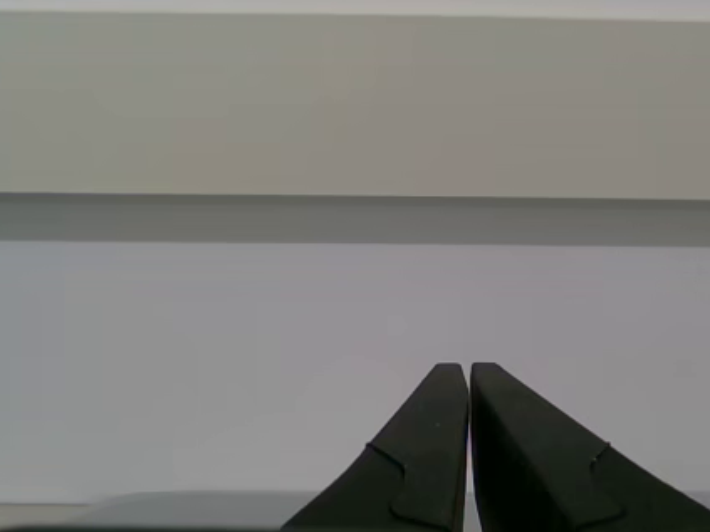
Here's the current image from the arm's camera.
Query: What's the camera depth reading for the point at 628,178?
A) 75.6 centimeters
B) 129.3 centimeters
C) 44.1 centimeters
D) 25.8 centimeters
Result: C
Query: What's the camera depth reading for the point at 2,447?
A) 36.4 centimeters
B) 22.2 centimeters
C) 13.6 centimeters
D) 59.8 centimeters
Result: D
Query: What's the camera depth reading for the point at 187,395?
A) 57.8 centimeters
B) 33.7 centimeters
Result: A
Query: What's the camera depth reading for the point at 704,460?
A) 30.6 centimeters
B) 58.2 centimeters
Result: B
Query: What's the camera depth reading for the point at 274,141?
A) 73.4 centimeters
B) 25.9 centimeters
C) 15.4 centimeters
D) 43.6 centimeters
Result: D
